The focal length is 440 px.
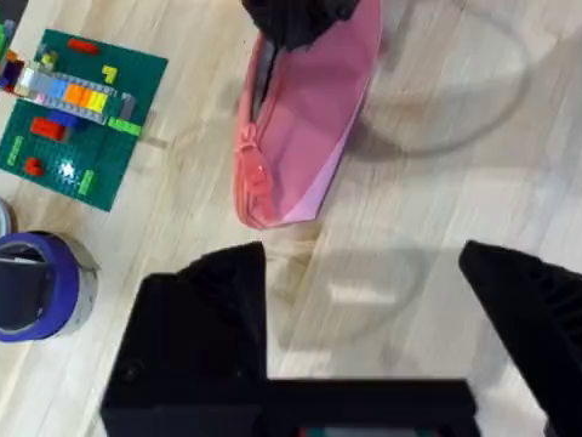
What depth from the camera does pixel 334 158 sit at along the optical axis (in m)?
0.346

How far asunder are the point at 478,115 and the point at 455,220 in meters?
0.085

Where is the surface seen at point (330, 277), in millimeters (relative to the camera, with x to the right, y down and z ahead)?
(32, 48, 364)

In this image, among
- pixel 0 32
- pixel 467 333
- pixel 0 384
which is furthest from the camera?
pixel 0 384

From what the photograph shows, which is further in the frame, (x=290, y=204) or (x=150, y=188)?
(x=150, y=188)

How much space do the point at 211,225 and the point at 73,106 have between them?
0.159 meters

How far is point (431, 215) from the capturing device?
13.98 inches

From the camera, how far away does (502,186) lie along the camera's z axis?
1.139 feet

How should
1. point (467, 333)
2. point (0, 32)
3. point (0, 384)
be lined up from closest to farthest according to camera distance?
point (467, 333)
point (0, 32)
point (0, 384)

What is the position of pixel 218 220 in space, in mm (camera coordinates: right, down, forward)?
(-65, 2, 393)

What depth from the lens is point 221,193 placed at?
0.397 m

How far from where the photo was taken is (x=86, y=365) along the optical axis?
1.314ft

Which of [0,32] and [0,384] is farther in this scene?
[0,384]

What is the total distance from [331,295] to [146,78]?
0.277 metres

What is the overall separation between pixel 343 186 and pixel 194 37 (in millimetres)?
211

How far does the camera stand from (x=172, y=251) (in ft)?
1.308

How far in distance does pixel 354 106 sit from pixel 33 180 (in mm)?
334

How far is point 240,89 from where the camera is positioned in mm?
408

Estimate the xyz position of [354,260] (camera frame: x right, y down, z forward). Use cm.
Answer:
(5.1, 3.4, 36.2)

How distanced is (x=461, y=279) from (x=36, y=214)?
15.92 inches

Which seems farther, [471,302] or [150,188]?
[150,188]

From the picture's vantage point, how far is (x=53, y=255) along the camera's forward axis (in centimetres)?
36.9

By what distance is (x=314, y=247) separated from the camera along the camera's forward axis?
1.218 feet
